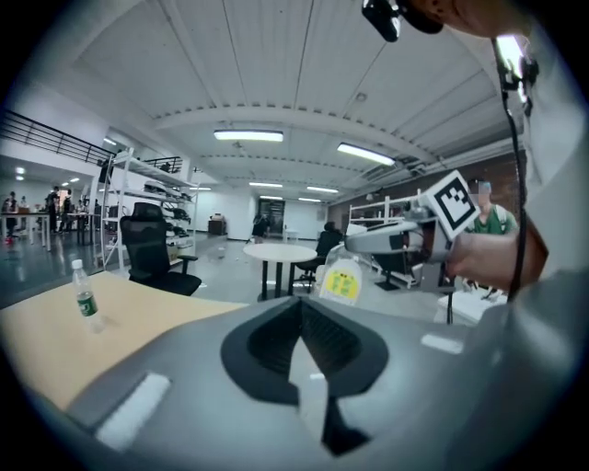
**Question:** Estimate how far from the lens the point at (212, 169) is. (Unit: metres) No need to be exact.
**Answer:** ~3.88 metres

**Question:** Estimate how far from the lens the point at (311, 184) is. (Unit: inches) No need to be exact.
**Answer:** ~190 inches

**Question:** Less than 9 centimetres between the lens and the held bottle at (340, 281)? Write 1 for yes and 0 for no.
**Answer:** 0

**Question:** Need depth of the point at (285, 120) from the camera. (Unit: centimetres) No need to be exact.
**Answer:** ~168 centimetres

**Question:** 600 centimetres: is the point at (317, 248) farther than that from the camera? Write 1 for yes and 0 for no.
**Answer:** 0

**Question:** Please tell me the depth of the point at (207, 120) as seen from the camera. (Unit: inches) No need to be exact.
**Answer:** ~61 inches

